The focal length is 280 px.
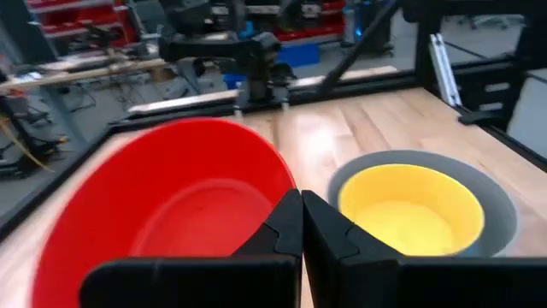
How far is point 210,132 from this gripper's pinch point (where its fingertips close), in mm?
76

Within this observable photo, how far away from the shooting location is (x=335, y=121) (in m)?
0.549

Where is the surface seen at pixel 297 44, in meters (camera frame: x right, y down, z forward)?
(0.329, -1.669, 4.125)

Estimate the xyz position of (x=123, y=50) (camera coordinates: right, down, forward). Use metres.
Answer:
(-1.183, -0.822, 2.132)

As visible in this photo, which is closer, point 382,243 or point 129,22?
point 382,243

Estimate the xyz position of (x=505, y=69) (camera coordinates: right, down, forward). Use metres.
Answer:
(0.510, -0.193, 0.608)

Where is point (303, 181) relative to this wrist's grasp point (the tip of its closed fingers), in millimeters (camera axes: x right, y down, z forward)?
(30, 17, 292)

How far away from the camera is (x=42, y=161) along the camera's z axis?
2623mm

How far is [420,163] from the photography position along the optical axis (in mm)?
308

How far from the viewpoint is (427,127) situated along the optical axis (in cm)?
48.1

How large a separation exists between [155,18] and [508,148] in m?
3.687

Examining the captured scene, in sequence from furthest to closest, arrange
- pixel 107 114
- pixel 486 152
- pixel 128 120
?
pixel 107 114 > pixel 128 120 > pixel 486 152

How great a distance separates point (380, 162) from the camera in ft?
1.055

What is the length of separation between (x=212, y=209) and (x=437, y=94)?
593 mm

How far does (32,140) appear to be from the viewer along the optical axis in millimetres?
2543

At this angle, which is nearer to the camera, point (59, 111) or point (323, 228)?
point (323, 228)

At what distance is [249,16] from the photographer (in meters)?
0.446

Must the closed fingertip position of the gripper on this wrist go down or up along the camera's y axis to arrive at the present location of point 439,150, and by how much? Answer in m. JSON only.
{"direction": "up", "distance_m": 0.029}

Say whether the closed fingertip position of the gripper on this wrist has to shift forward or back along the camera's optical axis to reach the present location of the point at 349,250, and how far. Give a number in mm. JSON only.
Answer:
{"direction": "back", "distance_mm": 48}

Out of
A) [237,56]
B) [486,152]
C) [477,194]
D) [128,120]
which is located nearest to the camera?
[477,194]

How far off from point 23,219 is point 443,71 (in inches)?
30.98

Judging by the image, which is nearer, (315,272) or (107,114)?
(315,272)

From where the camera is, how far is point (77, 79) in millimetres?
1904

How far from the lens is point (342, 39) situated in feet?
14.827

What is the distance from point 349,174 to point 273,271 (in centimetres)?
29.2

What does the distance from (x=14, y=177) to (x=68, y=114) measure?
77.4 cm

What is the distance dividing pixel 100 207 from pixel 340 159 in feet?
1.143
